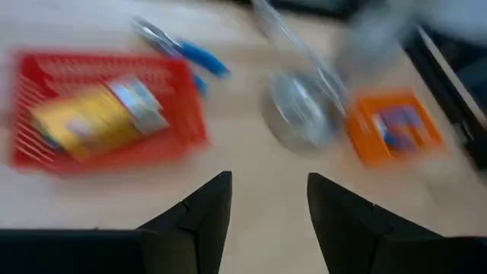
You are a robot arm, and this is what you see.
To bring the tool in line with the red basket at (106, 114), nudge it left.
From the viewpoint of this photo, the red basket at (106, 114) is two hundred twenty-six millimetres away.
